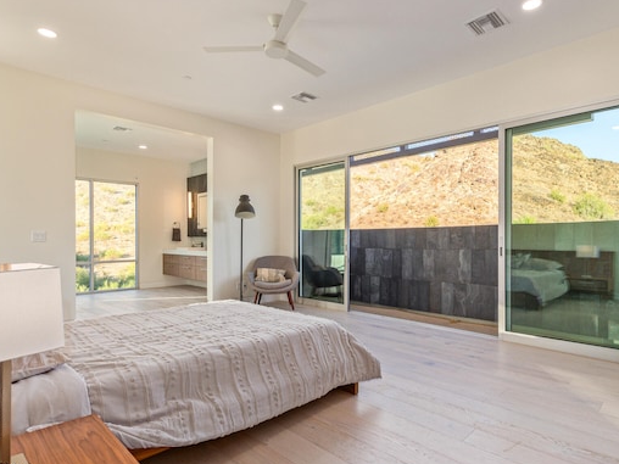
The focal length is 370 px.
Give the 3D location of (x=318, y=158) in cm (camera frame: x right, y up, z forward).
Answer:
(16, 114, 573)

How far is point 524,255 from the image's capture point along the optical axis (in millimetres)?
3584

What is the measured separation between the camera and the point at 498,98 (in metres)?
3.71

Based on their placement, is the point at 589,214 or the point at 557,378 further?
the point at 589,214

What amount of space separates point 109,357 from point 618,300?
12.6 feet

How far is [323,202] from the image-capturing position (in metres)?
5.78

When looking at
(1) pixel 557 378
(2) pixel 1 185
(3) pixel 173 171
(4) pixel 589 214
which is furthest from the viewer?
(3) pixel 173 171

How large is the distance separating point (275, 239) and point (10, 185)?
3.44m

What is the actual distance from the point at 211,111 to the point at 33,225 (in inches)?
99.0

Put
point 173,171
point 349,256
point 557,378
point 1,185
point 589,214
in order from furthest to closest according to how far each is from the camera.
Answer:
point 173,171 → point 349,256 → point 1,185 → point 589,214 → point 557,378

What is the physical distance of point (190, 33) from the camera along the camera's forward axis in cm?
328

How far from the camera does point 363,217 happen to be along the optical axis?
257 inches

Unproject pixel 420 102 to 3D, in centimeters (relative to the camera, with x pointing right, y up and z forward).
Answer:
(138, 159, 442)

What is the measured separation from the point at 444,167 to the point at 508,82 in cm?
253

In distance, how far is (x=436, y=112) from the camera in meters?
4.26

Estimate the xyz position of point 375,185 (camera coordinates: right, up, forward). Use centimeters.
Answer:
(120, 83, 647)

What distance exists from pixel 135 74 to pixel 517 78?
4.02 metres

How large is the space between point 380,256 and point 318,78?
3.06m

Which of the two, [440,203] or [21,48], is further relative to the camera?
[440,203]

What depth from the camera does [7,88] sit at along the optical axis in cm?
404

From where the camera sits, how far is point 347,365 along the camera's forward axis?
96.3 inches

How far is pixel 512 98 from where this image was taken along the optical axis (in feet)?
11.9

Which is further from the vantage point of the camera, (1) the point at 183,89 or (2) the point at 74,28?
(1) the point at 183,89
